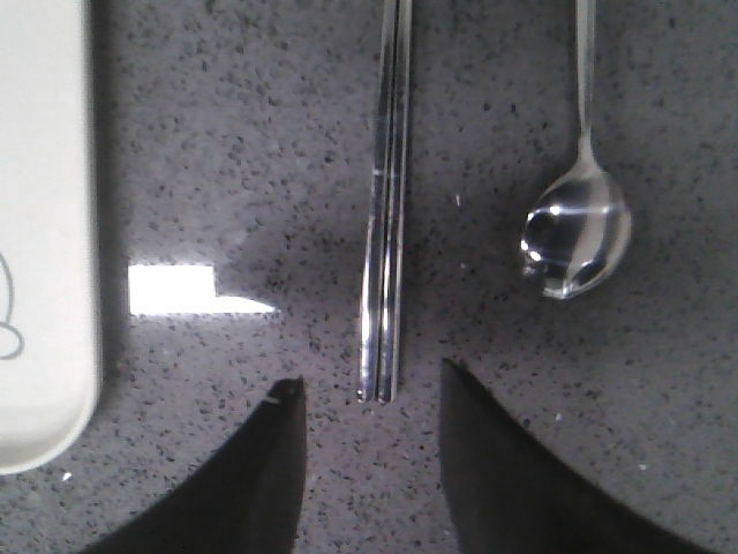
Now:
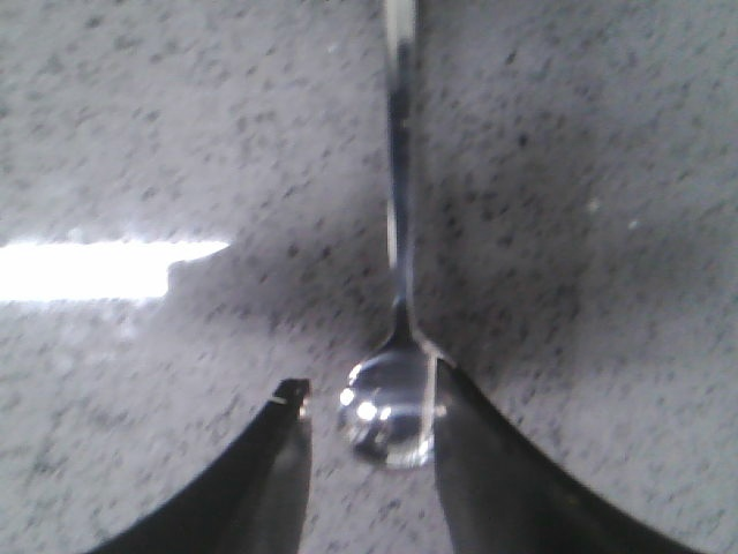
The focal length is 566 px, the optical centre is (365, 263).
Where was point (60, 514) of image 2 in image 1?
[278, 329]
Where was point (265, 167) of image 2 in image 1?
[471, 32]
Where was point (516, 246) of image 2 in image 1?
[670, 107]
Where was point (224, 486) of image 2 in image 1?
on the gripper
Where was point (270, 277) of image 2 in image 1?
[466, 127]
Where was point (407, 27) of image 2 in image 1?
out of view
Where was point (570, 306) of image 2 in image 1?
[712, 162]
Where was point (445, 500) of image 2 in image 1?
on the gripper
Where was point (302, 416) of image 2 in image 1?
on the gripper
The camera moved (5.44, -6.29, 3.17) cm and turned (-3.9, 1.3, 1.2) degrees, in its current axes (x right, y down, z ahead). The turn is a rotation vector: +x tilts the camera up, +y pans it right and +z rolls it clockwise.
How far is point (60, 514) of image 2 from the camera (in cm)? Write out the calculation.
Same point in image 1: (278, 329)
Lens distortion: small
With the camera's turn undone = (278, 329) rotated by (3.9, -1.3, -1.2) degrees = (266, 292)
Shift in y = 292 - 514 = -222 px
Pixels from centre = 292 - 263 = 29 px
Depth = (focal length * move down - pixels from centre * move ahead) / shift = (566 * (-6.29) - 29 * 3.17) / (-222) = (-3560.14 - 91.93) / (-222) = -3652.07 / (-222) = 16.5 cm
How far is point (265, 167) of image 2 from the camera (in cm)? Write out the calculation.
Same point in image 1: (471, 32)
Lens distortion: small
With the camera's turn undone = (471, 32) rotated by (3.9, -1.3, -1.2) degrees = (455, -15)
Shift in x = 455 - 265 = 190 px
Pixels from centre = 455 - 365 = 90 px
Depth = (focal length * move right - pixels from centre * move ahead) / shift = (566 * 5.44 - 90 * 3.17) / 190 = (3079.04 - 285.3) / 190 = 2793.74 / 190 = 14.7 cm
